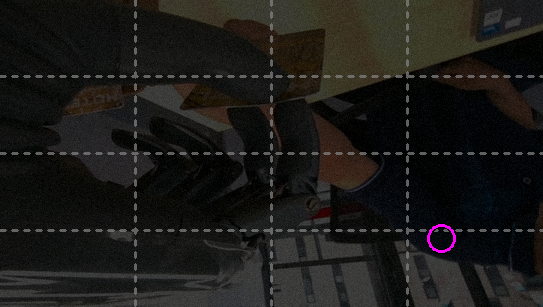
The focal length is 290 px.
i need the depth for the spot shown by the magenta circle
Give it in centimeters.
50.1
